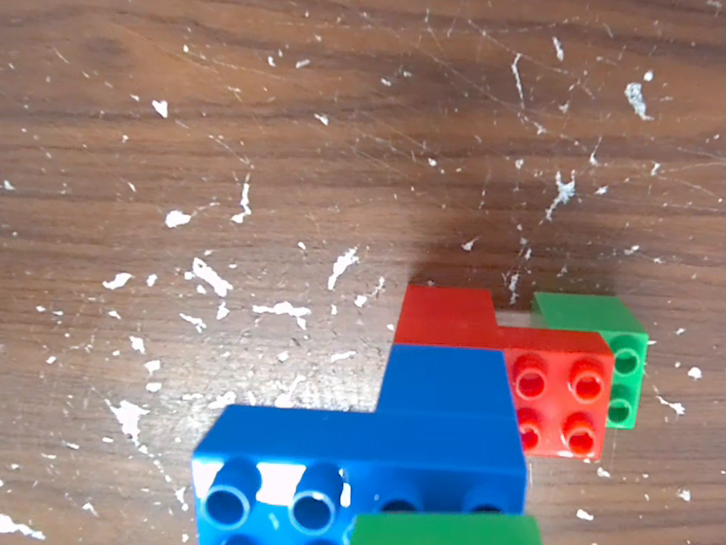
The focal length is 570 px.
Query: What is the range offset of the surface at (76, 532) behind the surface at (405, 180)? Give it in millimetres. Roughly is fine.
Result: Around 57 millimeters
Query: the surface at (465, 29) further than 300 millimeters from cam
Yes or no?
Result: No
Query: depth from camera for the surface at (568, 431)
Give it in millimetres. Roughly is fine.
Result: Around 159 millimeters
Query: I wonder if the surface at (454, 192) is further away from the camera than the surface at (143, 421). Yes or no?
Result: No
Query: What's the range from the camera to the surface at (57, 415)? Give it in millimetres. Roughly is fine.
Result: Around 253 millimeters
